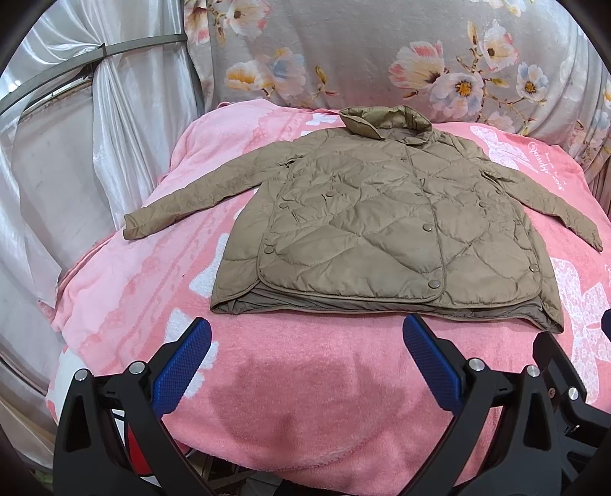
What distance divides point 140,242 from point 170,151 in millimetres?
367

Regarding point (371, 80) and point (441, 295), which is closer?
point (441, 295)

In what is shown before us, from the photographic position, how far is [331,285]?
0.778 feet

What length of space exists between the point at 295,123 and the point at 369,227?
0.54m

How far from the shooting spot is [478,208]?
0.996 ft

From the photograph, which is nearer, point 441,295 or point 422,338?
point 422,338

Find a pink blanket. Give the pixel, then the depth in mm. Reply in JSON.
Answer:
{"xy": [306, 382], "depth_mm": 207}

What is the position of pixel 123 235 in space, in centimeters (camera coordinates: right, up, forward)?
(-37.7, 2.5, 38.0)

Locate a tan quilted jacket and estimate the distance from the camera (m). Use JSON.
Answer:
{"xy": [367, 225], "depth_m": 0.298}

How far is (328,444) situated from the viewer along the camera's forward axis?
15.7cm

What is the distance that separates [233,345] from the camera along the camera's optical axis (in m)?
0.24

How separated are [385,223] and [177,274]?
31.5 cm

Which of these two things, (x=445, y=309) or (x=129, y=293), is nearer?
(x=445, y=309)

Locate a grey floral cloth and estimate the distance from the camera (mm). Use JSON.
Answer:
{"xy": [363, 53], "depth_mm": 496}

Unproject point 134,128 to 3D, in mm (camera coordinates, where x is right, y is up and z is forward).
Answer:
(-451, 317, 435)

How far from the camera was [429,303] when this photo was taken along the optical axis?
0.21m

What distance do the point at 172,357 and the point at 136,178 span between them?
0.63 m

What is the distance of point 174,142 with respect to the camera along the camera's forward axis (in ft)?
2.00

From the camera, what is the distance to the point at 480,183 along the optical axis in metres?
0.36

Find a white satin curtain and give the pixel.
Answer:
(96, 126)

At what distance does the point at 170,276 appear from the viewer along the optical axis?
12.90 inches
